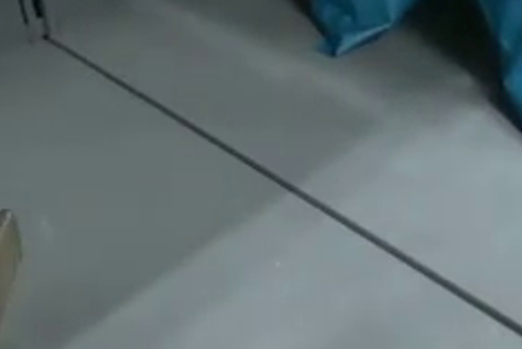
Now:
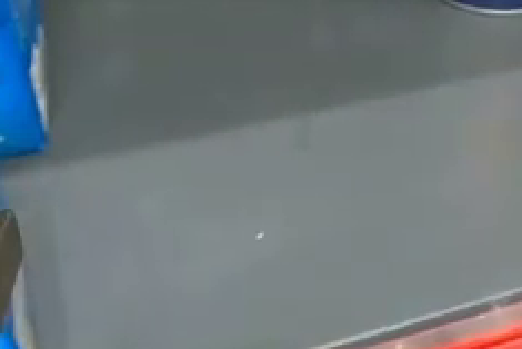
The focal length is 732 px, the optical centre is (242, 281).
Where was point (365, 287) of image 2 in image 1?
out of view
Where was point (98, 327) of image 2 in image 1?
out of view
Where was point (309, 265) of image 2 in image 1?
out of view
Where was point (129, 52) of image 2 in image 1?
out of view
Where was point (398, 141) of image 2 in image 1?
out of view
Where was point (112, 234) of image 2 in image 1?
out of view
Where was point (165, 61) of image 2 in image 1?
out of view
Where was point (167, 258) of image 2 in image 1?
out of view
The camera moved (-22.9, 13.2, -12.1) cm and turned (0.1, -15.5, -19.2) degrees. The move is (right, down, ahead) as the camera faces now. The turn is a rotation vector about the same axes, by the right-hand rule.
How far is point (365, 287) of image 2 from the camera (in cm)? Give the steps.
In image 1: out of view, so can't triangulate
Depth by eye ≈ 24.2 cm
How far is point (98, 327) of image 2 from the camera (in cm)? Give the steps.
In image 1: out of view, so can't triangulate
Depth by eye ≈ 23.2 cm
